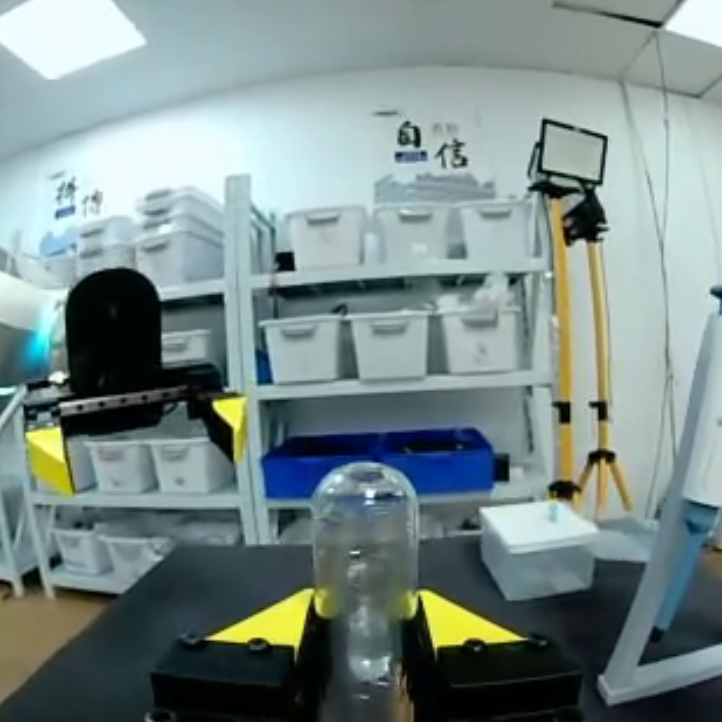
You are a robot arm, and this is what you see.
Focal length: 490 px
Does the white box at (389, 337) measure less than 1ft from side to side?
yes
